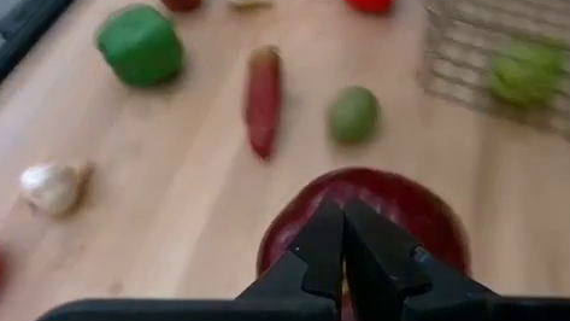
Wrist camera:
Operator: The green lime-looking fruit seen at <353, 114> — how wide is it in reality?
(A) 99 millimeters (B) 51 millimeters
Robot: (B) 51 millimeters
Operator: From this vantage point, how far off is the green lime-looking fruit seen at <353, 114>?
(A) 150 millimeters (B) 380 millimeters (C) 238 millimeters
Robot: (B) 380 millimeters
Operator: Give the depth of the dark red apple seen at <393, 194> relative to the camera.
(A) 551 millimeters (B) 260 millimeters (C) 123 millimeters
Robot: (C) 123 millimeters
